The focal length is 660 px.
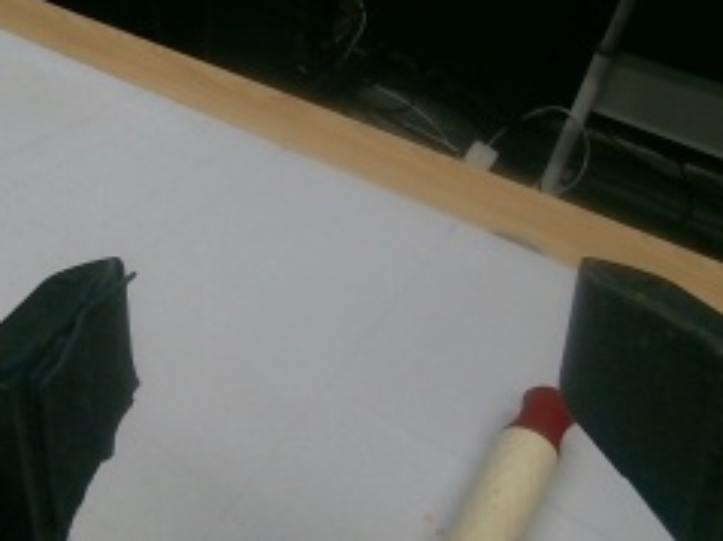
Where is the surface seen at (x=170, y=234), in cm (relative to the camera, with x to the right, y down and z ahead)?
(-10.1, -1.9, 33.9)

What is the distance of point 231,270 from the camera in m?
0.325

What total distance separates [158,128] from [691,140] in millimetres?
1441

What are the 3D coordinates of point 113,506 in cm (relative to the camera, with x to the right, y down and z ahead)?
(-8.7, 8.3, 22.2)

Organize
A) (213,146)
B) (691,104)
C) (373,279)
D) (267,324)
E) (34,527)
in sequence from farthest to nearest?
(691,104)
(213,146)
(373,279)
(267,324)
(34,527)

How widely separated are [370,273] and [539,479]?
0.138 m

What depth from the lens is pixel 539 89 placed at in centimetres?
168.9

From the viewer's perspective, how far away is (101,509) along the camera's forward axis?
220 mm

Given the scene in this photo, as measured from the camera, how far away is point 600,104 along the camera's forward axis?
1581mm

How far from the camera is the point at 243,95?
0.503m

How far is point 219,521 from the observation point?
225 mm

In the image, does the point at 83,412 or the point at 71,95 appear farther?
the point at 71,95

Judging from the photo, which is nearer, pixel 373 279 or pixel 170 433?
pixel 170 433

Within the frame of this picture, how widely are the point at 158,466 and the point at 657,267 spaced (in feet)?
1.045

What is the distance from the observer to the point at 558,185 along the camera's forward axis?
166.2 centimetres

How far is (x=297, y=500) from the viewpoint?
0.238 metres

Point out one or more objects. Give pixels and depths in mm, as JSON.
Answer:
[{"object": "handle", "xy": [485, 524], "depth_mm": 220}]

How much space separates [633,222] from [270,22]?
1033 millimetres
